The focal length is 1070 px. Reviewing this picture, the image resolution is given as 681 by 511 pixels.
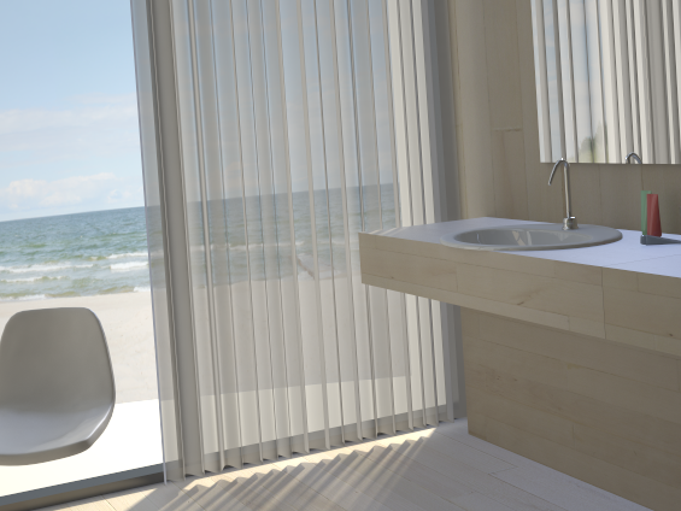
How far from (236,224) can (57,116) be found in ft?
33.7

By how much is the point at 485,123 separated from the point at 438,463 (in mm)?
1196

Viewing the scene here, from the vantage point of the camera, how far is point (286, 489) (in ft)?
11.4

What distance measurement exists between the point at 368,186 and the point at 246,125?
52 centimetres

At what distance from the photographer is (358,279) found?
12.4 ft

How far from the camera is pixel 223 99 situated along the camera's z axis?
11.5 ft

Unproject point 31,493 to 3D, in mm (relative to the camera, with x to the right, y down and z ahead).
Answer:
(-990, 760, 3464)

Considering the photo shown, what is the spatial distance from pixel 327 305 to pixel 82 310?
95 centimetres

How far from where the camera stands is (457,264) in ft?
10.4

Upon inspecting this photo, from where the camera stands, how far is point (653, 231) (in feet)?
9.78

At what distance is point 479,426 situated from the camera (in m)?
3.90

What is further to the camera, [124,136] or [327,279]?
[124,136]

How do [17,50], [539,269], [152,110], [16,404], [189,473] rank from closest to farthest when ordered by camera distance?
1. [539,269]
2. [16,404]
3. [152,110]
4. [189,473]
5. [17,50]

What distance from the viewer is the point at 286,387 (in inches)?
144

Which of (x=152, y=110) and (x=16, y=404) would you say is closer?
(x=16, y=404)

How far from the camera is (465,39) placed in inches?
153

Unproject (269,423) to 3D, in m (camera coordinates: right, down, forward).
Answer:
(-0.24, 0.56, 3.67)

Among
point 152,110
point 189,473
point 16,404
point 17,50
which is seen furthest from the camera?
point 17,50

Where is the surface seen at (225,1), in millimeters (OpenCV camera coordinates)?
(-377, -835, 3446)

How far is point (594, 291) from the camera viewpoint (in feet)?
8.71

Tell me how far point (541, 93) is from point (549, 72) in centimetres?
8

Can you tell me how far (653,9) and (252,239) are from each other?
147cm
